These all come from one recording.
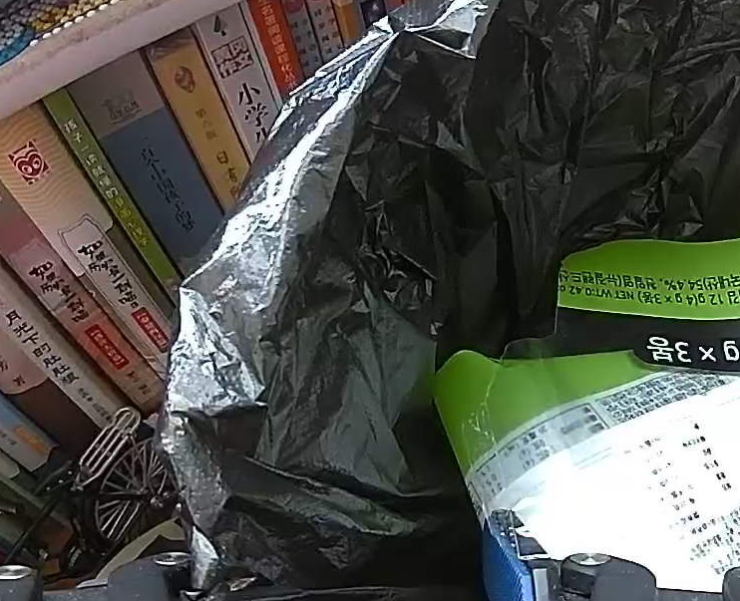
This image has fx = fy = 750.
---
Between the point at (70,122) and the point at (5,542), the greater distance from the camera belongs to the point at (5,542).
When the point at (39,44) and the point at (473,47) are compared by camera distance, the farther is the point at (39,44).
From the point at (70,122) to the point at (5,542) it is 8 inches.
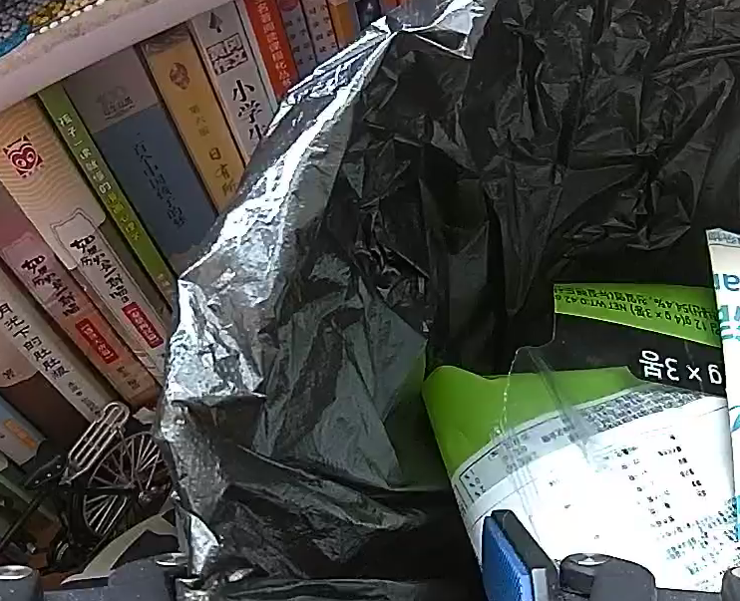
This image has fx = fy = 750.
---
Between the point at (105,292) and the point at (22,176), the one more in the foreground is the point at (22,176).
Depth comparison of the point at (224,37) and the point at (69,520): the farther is the point at (69,520).
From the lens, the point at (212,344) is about 5 inches away.
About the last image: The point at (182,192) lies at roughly 11 inches from the camera.
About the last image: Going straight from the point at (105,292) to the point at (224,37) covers 5 inches.
